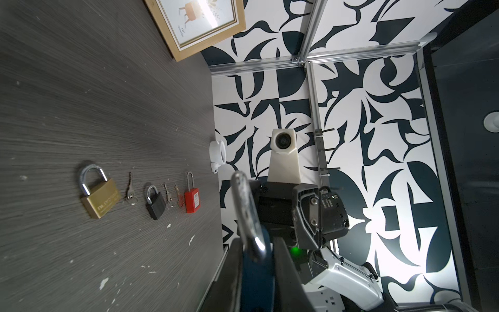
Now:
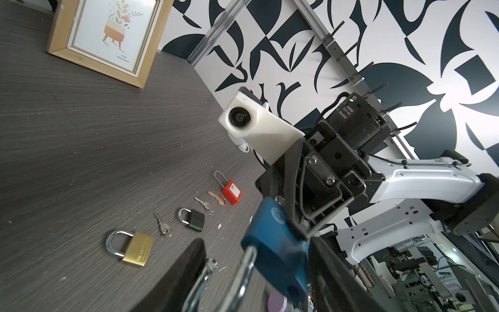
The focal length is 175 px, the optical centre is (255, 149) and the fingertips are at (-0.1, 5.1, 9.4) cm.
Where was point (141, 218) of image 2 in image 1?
[118, 169]
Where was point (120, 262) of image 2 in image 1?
[80, 199]
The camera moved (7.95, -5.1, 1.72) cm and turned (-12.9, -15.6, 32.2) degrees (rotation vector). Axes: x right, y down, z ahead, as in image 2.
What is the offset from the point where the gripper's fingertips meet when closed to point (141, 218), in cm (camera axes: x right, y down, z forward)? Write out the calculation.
Match in image 1: (118, 169)
Lens distortion: small
Without the rotation = (118, 169) rotated by (12.9, 15.6, -32.2) degrees = (199, 178)
Shift in x = 199 - 141 = 58 px
Pixels from centre = 199 - 255 = -56 px
Depth = (focal length * move right - pixels from centre * move ahead) / shift = (175 * 7.95 - (-56) * 1.72) / 58 = (1391.25 - (-96.32)) / 58 = 1487.57 / 58 = 25.6 cm
Right of the camera: about -16.8 cm
Down from the camera: about 9.6 cm
Offset = (right, down, depth) - fingertips = (-16.8, 9.6, 25.6) - (-0.1, 5.1, 9.4) = (-16.7, 4.5, 16.2) cm
Would closing now pinch that exact spot? no
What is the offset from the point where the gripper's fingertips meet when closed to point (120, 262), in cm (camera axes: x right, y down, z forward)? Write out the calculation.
Match in image 1: (80, 199)
Lens distortion: small
Without the rotation = (80, 199) rotated by (12.9, 15.6, -32.2) degrees = (192, 209)
Shift in x = 192 - 120 = 72 px
Pixels from centre = 192 - 255 = -63 px
Depth = (focal length * move right - pixels from centre * move ahead) / shift = (175 * 7.95 - (-63) * 1.72) / 72 = (1391.25 - (-108.36)) / 72 = 1499.61 / 72 = 20.8 cm
Right of the camera: about -16.1 cm
Down from the camera: about 12.6 cm
Offset = (right, down, depth) - fingertips = (-16.1, 12.6, 20.8) - (-0.1, 5.1, 9.4) = (-16.0, 7.5, 11.4) cm
Would closing now pinch that exact spot? no
